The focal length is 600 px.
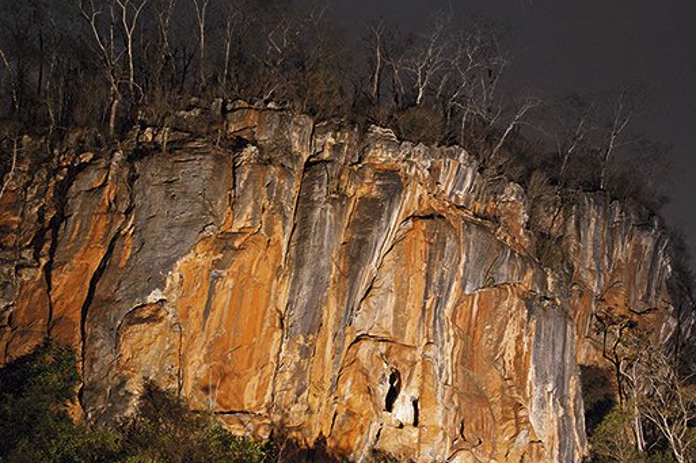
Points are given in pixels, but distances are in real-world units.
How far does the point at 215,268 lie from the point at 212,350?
3140mm

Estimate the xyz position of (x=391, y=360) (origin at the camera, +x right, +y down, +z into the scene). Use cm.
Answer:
(203, 584, 2692)

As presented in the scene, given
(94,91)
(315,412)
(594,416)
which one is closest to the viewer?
(315,412)

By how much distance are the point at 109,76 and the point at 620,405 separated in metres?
34.1

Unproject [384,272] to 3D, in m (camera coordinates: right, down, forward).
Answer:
(1.77, 1.89, 27.56)

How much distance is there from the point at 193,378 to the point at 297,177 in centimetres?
920

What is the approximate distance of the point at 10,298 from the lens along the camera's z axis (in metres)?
21.9

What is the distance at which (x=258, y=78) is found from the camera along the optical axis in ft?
99.8

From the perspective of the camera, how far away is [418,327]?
27527 millimetres

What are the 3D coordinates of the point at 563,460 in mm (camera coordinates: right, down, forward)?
(10934, 11562, 29429)

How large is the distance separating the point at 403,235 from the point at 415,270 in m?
1.76

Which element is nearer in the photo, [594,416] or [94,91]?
[94,91]

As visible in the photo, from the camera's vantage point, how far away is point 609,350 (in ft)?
126

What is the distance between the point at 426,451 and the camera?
26428mm

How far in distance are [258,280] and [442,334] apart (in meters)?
9.48

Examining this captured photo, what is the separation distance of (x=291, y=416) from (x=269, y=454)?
5.69ft

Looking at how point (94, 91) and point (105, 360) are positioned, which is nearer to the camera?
point (105, 360)

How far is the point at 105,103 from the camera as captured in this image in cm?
2853

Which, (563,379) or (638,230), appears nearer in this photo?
(563,379)

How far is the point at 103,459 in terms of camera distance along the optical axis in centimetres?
1845

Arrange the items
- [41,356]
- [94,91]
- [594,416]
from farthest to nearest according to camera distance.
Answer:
[594,416] → [94,91] → [41,356]

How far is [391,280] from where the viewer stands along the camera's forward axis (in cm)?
2752

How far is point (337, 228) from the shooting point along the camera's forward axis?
2590 centimetres
